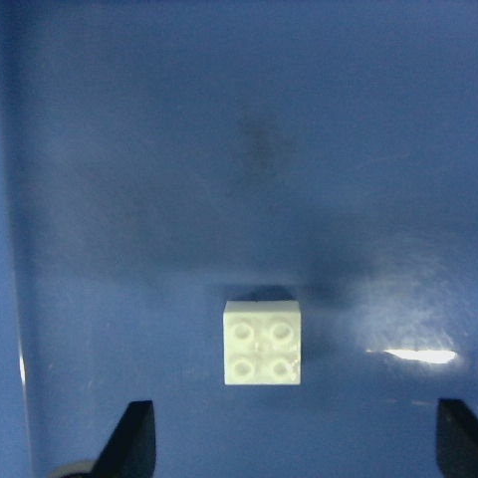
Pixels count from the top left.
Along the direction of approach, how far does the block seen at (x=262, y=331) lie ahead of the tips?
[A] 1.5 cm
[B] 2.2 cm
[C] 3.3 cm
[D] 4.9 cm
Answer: C
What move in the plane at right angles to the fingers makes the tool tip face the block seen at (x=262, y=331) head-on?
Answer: Left by 1.2 cm; up by 1.6 cm
